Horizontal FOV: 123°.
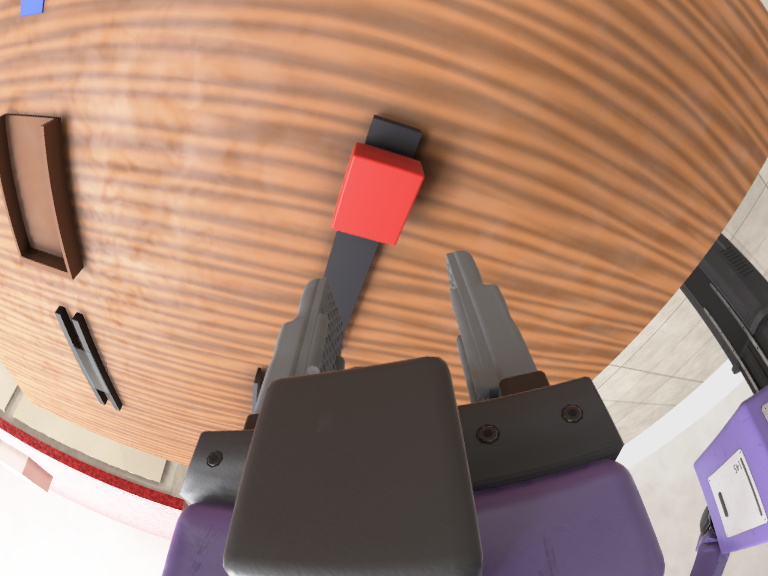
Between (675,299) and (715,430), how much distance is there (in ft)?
8.846

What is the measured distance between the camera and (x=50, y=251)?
11.72 inches

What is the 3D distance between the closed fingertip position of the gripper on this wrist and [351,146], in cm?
14.7

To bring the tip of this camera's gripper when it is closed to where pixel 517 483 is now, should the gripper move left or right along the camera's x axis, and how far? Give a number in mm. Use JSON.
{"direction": "right", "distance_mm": 20}

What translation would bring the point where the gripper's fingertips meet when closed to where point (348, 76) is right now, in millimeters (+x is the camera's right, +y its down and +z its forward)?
(-28, -149, 61)

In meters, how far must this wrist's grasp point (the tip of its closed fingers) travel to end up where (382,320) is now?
0.218

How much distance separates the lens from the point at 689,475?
2.605 m

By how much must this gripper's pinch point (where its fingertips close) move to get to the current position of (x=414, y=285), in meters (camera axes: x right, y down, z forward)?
(0.026, -0.004, 0.185)

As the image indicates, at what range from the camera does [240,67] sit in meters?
0.209

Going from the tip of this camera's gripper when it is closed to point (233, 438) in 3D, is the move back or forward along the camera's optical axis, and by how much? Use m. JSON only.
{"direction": "back", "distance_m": 0.083}

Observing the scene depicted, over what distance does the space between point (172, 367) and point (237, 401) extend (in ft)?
0.364

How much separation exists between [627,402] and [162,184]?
3.039 metres

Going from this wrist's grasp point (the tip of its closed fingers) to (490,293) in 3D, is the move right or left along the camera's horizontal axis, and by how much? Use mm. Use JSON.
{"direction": "right", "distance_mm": 32}

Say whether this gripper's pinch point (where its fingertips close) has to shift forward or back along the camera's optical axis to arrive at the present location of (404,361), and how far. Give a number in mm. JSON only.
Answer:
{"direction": "back", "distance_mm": 103}

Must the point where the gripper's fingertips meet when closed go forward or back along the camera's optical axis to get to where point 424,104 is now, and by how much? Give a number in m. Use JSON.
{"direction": "forward", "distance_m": 0.075}

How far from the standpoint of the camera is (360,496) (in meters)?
0.037

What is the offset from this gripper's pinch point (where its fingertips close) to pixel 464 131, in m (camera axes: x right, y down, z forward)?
(0.057, -0.119, 0.087)

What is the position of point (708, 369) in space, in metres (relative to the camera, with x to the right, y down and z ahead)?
(2.720, 0.683, 2.066)

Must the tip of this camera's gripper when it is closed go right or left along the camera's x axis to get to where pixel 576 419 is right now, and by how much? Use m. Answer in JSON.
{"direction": "right", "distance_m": 0.034}

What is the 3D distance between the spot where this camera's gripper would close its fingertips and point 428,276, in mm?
182
